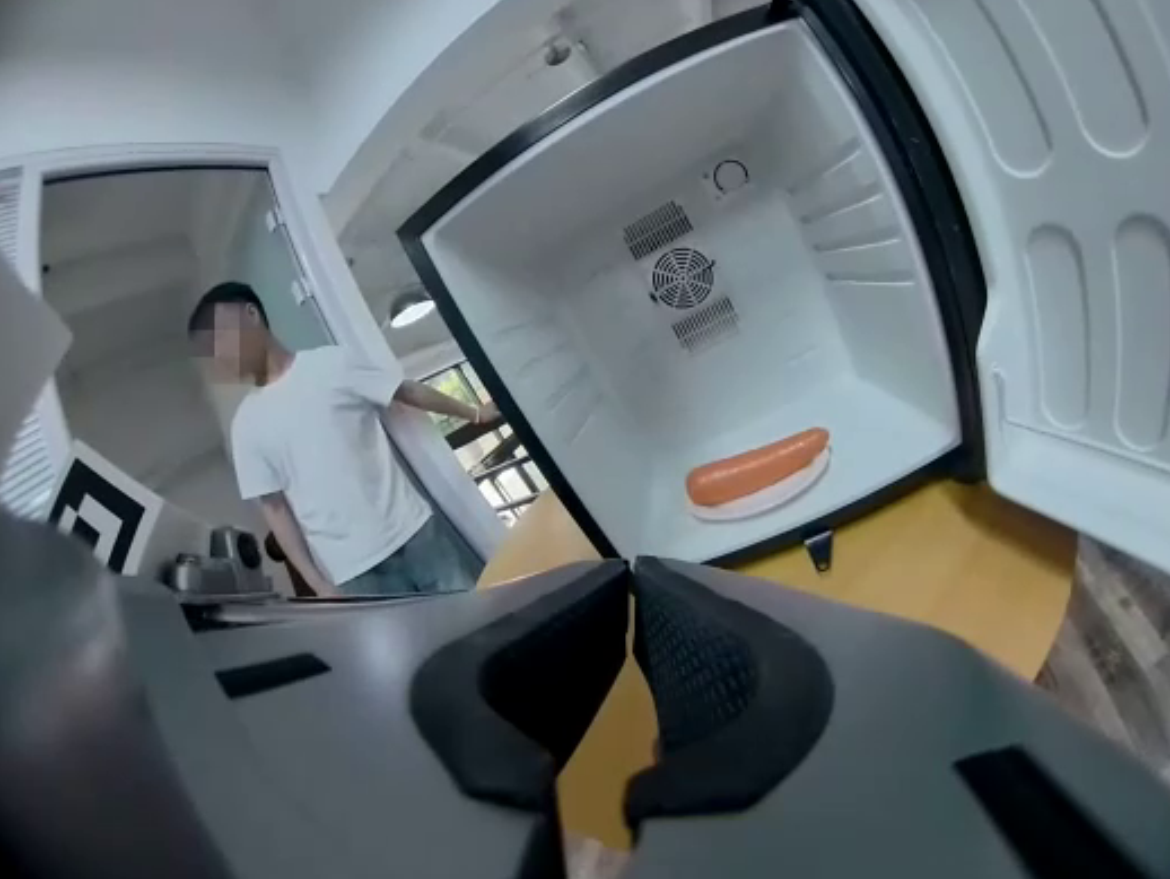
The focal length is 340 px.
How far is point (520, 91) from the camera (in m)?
2.27
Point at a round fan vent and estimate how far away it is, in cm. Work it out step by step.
Location: (680, 272)
Edge pixels: (680, 308), (685, 247)
Apparent size = √((685 − 680)² + (308 − 247)²) = 61 px
Actual size ≈ 8.6 cm
Distance from the camera = focal length × actual size ÷ apparent size = 340 × 8.6 ÷ 61 = 47.9 cm
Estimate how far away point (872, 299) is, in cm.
33.3
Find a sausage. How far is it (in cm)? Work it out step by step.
Location: (721, 482)
Edge pixels: (690, 492), (823, 448)
Apparent size = √((823 − 690)² + (492 − 448)²) = 140 px
Actual size ≈ 16.3 cm
Distance from the camera = focal length × actual size ÷ apparent size = 340 × 16.3 ÷ 140 = 39.6 cm
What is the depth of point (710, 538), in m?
0.36
